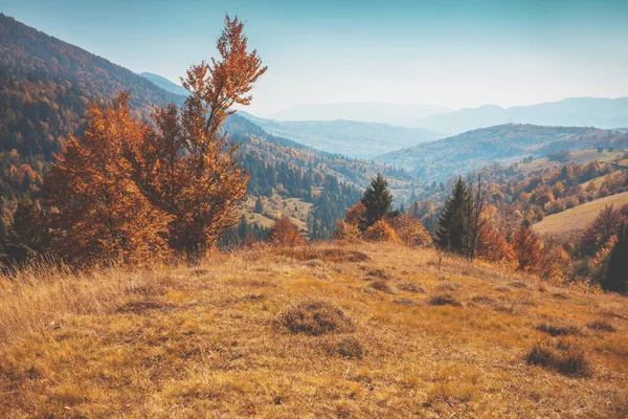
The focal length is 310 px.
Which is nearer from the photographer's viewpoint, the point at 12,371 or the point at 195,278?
the point at 12,371

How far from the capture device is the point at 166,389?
5805mm

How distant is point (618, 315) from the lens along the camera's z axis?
16.5 meters

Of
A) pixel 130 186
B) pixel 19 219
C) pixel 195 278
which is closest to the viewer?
pixel 195 278

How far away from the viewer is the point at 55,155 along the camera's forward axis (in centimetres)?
2078

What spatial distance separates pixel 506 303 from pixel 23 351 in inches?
736

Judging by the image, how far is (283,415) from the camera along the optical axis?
5418 millimetres

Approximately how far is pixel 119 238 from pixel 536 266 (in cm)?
6758

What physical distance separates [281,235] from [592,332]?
60.7 meters

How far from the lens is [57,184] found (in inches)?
794

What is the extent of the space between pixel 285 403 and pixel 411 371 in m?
3.50

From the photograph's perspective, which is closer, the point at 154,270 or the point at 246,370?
the point at 246,370

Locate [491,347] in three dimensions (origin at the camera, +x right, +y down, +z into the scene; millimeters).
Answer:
(5974, 4635, 10328)

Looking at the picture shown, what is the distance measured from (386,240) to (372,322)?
31.4m

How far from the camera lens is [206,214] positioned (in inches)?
696

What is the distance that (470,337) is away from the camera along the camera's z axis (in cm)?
1085

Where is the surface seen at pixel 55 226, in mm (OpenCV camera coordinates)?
(-18336, 1227, 21797)

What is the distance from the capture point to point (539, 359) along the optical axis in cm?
934

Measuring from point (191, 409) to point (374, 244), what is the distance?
96.9ft

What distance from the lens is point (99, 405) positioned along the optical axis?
17.5 ft

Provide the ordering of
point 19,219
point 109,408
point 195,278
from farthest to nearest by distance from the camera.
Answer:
point 19,219 > point 195,278 > point 109,408

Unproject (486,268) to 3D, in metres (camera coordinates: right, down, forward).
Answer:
(16.08, 5.52, 28.64)

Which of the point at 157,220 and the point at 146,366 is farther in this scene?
the point at 157,220
